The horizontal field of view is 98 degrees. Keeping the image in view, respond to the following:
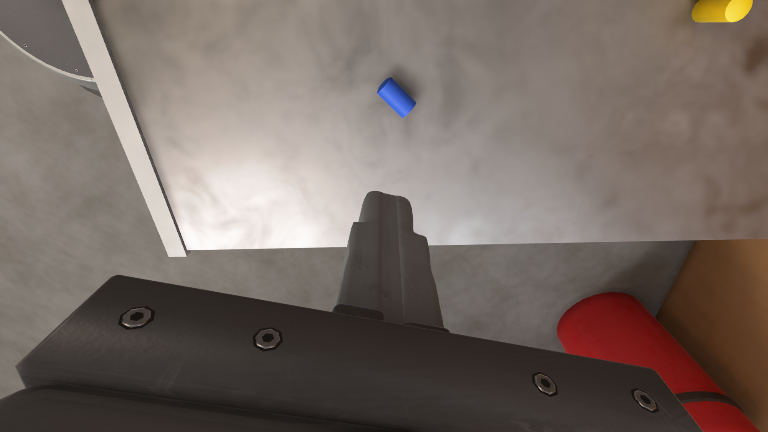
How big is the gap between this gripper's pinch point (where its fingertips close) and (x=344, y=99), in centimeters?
22.3

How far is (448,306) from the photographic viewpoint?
156.3 centimetres

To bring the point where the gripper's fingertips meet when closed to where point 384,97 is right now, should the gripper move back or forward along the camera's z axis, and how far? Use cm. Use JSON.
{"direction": "forward", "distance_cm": 17.0}

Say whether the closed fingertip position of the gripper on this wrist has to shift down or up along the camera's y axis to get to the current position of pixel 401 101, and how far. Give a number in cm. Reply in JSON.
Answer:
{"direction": "up", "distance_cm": 10.7}

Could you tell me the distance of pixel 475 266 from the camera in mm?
1448

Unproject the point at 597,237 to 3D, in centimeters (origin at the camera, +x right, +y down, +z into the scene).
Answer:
(26.6, 2.7, 42.1)

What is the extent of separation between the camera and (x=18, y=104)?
111.7 centimetres

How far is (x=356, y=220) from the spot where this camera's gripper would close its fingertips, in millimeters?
259

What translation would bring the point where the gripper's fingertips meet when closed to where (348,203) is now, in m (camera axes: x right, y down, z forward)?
(-0.042, -0.013, 0.245)

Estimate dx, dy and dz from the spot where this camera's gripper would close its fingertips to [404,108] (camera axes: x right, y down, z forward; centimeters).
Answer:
(2.0, -10.2, 17.2)

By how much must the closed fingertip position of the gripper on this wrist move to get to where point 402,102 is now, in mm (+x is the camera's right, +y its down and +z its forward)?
(18, -107, 169)

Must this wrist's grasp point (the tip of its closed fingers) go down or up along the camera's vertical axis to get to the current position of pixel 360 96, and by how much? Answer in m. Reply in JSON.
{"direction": "up", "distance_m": 0.118}

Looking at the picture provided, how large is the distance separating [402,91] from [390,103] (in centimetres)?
1.6

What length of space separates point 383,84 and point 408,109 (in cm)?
3.3

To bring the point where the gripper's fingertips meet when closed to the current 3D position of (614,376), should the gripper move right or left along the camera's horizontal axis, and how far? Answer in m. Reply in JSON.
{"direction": "right", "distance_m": 0.046}

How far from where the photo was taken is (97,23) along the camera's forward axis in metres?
0.303

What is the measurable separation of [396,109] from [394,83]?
0.024 meters

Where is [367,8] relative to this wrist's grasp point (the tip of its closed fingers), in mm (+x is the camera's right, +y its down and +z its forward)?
(-15, -183, 149)

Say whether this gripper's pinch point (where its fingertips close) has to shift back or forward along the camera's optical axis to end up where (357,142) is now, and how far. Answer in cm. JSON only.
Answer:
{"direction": "forward", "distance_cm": 20.9}

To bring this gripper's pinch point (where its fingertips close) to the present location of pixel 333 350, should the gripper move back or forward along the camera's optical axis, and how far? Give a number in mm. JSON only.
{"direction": "back", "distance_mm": 95}
